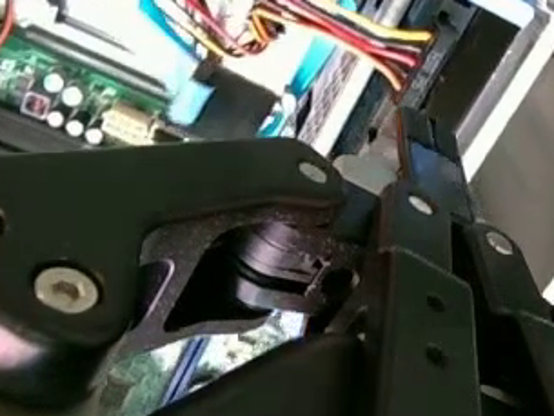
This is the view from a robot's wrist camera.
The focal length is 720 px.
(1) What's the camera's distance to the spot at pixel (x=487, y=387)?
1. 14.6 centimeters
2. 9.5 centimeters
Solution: 2
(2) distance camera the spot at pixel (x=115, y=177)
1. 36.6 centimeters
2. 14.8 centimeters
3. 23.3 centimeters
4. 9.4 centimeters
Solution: 4
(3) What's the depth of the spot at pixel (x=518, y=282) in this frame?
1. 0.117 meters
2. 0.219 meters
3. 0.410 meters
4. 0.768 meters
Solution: 1
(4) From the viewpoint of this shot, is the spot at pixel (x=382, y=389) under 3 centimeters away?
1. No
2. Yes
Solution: 1
